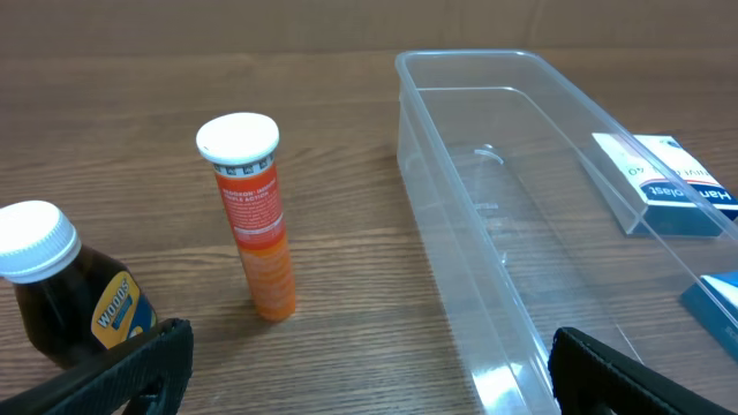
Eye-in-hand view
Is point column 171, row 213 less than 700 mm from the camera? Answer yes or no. Yes.
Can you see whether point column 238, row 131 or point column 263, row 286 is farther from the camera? point column 263, row 286
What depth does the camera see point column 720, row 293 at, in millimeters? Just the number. 211
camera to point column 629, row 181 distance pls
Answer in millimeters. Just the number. 246
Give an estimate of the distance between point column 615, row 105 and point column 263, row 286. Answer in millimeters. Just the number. 493
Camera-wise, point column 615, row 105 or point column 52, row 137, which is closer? point column 52, row 137
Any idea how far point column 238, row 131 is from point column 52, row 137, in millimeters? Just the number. 347
